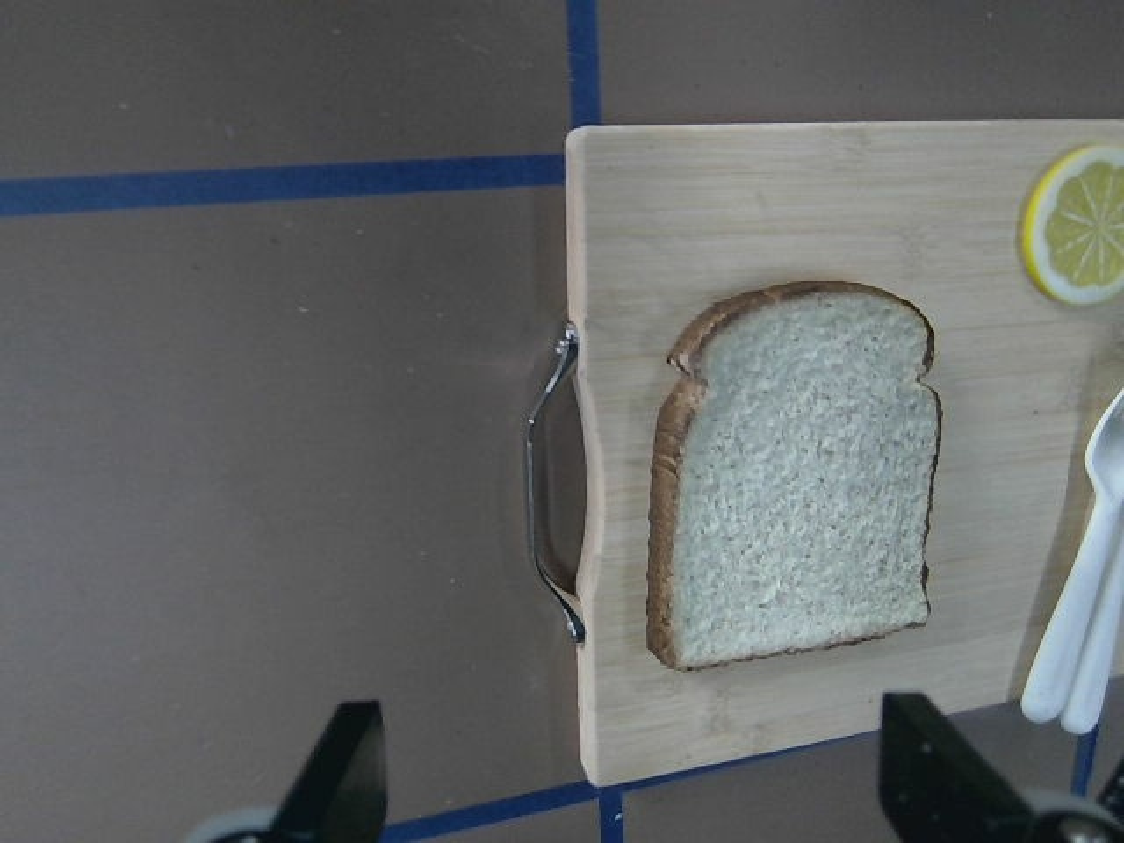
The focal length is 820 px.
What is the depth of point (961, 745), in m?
0.123
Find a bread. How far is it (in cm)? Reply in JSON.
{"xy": [794, 457], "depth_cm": 28.3}
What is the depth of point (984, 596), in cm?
33.5
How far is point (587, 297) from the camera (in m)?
0.263
